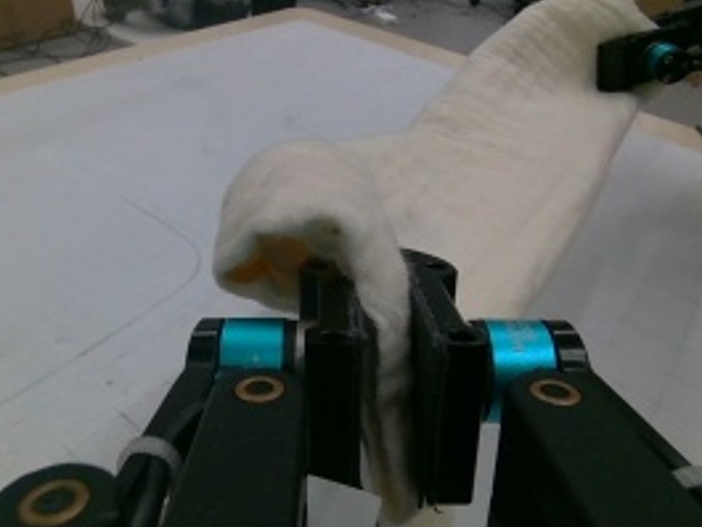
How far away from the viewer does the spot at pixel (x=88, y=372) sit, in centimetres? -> 20.0 cm
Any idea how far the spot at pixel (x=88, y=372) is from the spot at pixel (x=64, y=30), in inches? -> 97.1 in
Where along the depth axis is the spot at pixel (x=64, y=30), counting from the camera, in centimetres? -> 221.6 cm
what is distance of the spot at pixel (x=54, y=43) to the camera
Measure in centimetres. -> 216.5 cm
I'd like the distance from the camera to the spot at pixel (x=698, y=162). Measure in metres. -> 0.415 m
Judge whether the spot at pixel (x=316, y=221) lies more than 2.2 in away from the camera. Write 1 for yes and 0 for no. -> 1
